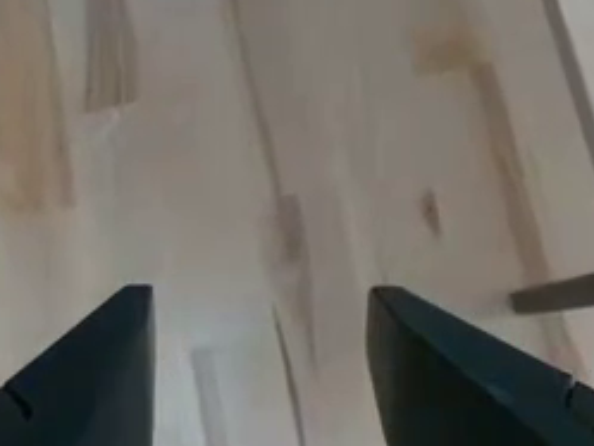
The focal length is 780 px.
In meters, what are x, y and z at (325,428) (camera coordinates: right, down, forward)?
(0.012, 0.096, 0.373)

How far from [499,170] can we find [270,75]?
12.2cm

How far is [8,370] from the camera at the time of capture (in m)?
0.376

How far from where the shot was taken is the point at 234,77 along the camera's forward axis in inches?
15.65

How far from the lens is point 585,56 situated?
24.5cm

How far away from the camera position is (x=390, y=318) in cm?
10.2

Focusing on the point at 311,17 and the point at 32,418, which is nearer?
the point at 32,418

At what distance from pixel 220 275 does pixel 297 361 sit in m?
0.055

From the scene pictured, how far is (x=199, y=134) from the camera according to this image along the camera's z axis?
39.3cm

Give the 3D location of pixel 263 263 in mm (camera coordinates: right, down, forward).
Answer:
(-18, 19, 384)

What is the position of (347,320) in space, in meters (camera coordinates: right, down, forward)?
(0.022, 0.046, 0.380)

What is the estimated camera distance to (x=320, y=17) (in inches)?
15.80

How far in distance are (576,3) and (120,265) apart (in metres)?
0.239

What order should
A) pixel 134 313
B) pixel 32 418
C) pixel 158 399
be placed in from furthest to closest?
pixel 158 399 > pixel 134 313 > pixel 32 418

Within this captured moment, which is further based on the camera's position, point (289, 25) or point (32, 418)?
point (289, 25)

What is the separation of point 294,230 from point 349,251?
0.028 meters

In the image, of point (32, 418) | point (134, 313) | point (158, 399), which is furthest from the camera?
point (158, 399)

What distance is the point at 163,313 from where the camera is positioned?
38.1 centimetres

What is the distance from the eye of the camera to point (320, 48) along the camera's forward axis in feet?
1.310

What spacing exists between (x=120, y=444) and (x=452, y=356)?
0.036m

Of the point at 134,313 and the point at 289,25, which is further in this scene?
the point at 289,25

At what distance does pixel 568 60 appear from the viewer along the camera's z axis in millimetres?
250

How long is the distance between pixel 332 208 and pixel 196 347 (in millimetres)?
95
